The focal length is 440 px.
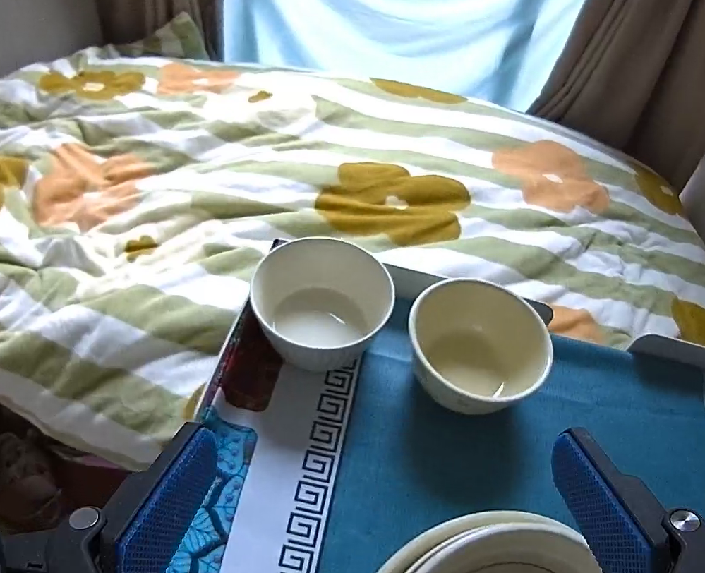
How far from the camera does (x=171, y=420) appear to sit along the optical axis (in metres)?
0.51

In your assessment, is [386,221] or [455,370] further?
[386,221]

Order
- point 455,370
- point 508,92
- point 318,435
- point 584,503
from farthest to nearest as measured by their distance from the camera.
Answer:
point 508,92 → point 455,370 → point 318,435 → point 584,503

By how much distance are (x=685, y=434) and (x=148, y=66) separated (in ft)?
4.67

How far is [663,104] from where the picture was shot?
40.51 inches

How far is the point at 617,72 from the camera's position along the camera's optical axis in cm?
100.5

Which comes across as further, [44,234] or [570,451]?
[44,234]

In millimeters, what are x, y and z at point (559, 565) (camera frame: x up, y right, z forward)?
(-187, 137, 224)

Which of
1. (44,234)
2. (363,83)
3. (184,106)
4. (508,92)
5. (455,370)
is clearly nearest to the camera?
(455,370)

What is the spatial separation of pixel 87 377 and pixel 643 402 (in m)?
0.68

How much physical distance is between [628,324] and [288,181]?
66.9 cm

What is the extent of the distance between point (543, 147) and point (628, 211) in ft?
0.86

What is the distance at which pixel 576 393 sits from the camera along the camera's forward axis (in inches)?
13.77

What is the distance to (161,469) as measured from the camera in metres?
0.09

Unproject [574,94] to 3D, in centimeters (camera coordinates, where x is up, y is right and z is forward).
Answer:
(59.6, 65.8, 110.5)

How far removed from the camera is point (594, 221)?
841mm

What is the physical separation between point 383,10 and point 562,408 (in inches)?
52.30

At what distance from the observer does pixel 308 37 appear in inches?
51.72

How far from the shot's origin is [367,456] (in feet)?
0.99

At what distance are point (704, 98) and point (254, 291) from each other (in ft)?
4.56

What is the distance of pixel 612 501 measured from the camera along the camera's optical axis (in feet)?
0.24

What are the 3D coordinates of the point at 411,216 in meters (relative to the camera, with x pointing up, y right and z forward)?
(0.126, 0.104, 0.764)
